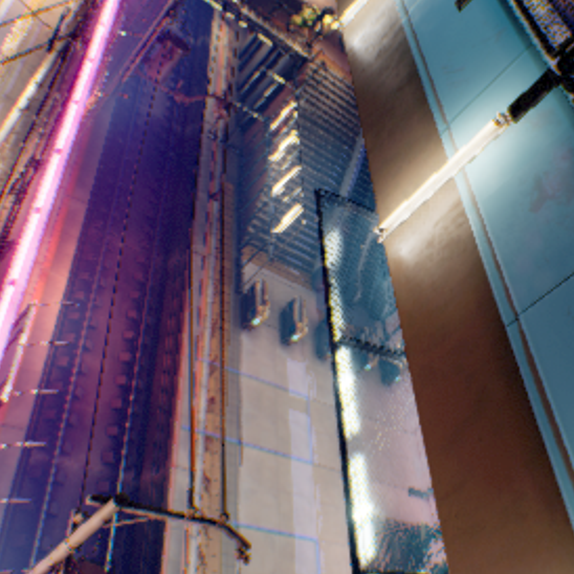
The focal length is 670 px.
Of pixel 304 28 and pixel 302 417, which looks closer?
pixel 302 417

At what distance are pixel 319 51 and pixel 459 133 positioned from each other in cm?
3102

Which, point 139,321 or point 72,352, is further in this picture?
point 139,321

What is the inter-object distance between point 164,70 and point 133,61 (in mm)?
1121

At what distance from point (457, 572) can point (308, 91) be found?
32016 millimetres

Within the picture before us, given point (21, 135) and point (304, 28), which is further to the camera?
point (304, 28)

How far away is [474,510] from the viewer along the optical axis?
16.3 feet

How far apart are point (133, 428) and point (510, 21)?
819 inches

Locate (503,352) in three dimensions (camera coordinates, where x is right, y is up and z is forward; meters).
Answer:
(1.78, -0.54, 5.28)

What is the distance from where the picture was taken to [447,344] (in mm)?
5895

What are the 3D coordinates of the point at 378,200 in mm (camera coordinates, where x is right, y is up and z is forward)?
(1111, 1041, 7853)

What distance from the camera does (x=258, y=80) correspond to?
38.9 meters

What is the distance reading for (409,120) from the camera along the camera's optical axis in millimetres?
7963

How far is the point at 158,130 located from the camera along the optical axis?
118ft

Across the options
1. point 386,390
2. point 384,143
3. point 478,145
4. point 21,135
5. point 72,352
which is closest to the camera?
point 478,145

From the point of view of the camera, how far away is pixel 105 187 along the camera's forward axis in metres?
31.1

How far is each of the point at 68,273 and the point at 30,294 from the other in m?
1.74

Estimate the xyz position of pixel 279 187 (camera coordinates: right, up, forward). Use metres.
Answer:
(-0.13, 4.55, 30.72)

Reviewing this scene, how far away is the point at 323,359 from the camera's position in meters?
30.9

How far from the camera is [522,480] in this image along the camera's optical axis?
4685 mm

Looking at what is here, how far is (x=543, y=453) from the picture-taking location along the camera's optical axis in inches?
182

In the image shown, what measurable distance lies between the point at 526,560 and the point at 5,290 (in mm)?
13566

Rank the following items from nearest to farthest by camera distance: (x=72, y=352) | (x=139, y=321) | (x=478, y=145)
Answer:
1. (x=478, y=145)
2. (x=72, y=352)
3. (x=139, y=321)
